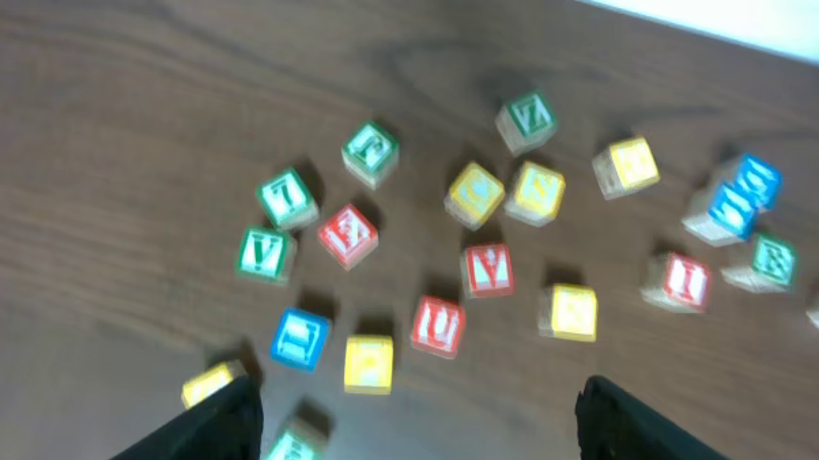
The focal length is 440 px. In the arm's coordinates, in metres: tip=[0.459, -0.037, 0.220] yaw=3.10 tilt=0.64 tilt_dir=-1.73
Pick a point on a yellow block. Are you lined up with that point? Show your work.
Yellow block: pixel (369, 349)
Where the gripper would land if lowered vertically: (387, 351)
Error right in the image ≈ -0.012 m
Error up in the image ≈ 0.001 m
Image right, in the arm's axes = (cos(yaw), sin(yaw)) = (cos(3.10), sin(3.10)) = (-0.999, 0.042)
Image up, in the arm's axes = (-sin(yaw), cos(yaw)) = (-0.042, -0.999)
Move = error right × image right + error up × image up = -0.012 × (-0.999, 0.042) + 0.001 × (-0.042, -0.999) = (0.012, -0.002) m
Target = tip + move = (0.459, -0.037) + (0.012, -0.002) = (0.471, -0.039) m
Length of the move = √(0.012² + (-0.002)²) = 0.012 m
Lined up (within 0.02 m)? 0.012 < 0.02, so yes
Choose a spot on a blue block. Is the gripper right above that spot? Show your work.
Blue block: pixel (302, 328)
Where the gripper would land if lowered vertically: (387, 351)
Error right in the image ≈ -0.055 m
Error up in the image ≈ 0.014 m
Image right, in the arm's axes = (cos(yaw), sin(yaw)) = (cos(3.10), sin(3.10)) = (-0.999, 0.042)
Image up, in the arm's axes = (-sin(yaw), cos(yaw)) = (-0.042, -0.999)
Move = error right × image right + error up × image up = -0.055 × (-0.999, 0.042) + 0.014 × (-0.042, -0.999) = (0.054, -0.016) m
Target = tip + move = (0.459, -0.037) + (0.054, -0.016) = (0.513, -0.053) m
Length of the move = √(0.054² + (-0.016)²) = 0.056 m
Lined up (within 0.02 m)? 0.056 ≥ 0.02, so no
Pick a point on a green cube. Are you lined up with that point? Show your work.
Green cube: pixel (369, 151)
Where the gripper would land if lowered vertically: (387, 351)
Error right in the image ≈ -0.016 m
Error up in the image ≈ 0.135 m
Image right, in the arm's axes = (cos(yaw), sin(yaw)) = (cos(3.10), sin(3.10)) = (-0.999, 0.042)
Image up, in the arm's axes = (-sin(yaw), cos(yaw)) = (-0.042, -0.999)
Move = error right × image right + error up × image up = -0.016 × (-0.999, 0.042) + 0.135 × (-0.042, -0.999) = (0.010, -0.136) m
Target = tip + move = (0.459, -0.037) + (0.010, -0.136) = (0.469, -0.173) m
Length of the move = √(0.010² + (-0.136)²) = 0.136 m
Lined up (within 0.02 m)? 0.136 ≥ 0.02, so no
